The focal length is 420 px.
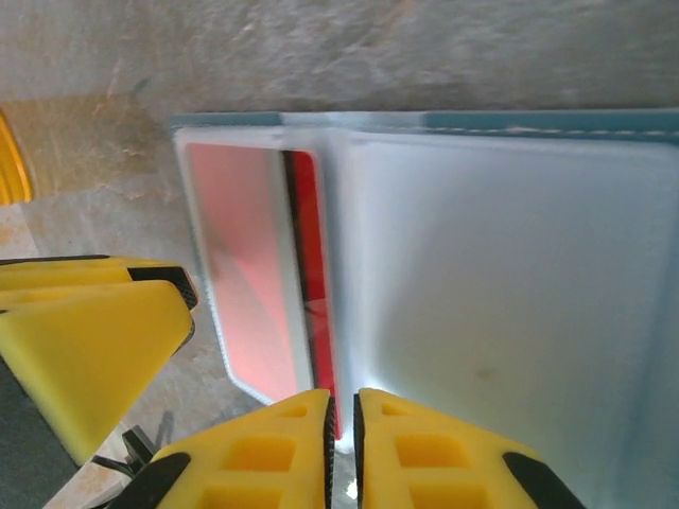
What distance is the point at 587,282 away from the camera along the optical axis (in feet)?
0.22

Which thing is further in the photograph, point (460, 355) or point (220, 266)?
point (220, 266)

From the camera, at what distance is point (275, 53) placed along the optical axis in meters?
0.10

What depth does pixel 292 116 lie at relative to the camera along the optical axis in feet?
0.34

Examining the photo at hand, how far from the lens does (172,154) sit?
0.16 meters

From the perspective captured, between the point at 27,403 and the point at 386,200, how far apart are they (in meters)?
0.08

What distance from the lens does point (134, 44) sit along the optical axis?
0.484 ft

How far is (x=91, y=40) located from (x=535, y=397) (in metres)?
0.21

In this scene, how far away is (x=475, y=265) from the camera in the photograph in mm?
78

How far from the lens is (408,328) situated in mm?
93

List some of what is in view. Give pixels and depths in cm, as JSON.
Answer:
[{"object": "red card", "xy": [308, 265], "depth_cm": 10.9}]

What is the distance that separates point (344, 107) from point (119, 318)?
0.07 metres

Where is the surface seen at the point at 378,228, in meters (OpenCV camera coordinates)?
(0.007, -0.005, 0.090)

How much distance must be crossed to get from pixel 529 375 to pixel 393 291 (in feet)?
0.10

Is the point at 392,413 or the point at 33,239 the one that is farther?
the point at 33,239

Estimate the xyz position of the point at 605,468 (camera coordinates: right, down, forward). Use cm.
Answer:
(4.9, 4.0, 7.6)

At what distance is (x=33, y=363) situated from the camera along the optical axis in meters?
0.08

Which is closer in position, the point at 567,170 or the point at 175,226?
the point at 567,170
